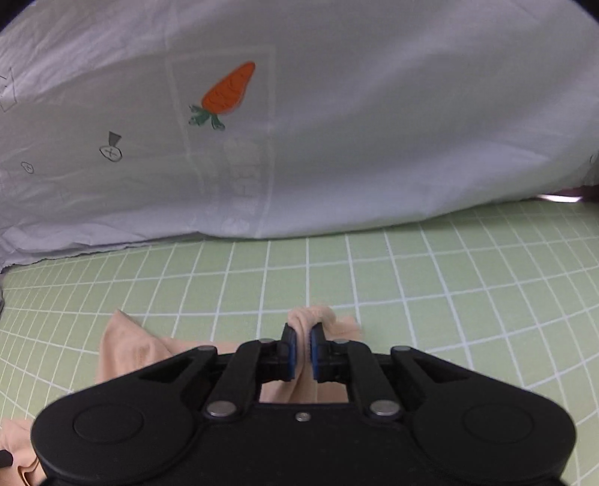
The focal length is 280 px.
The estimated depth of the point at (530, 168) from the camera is 0.192 meters.
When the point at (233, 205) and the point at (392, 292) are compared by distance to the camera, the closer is the point at (392, 292).
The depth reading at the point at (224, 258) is 0.269 meters.
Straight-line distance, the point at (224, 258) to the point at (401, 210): 0.178 meters.
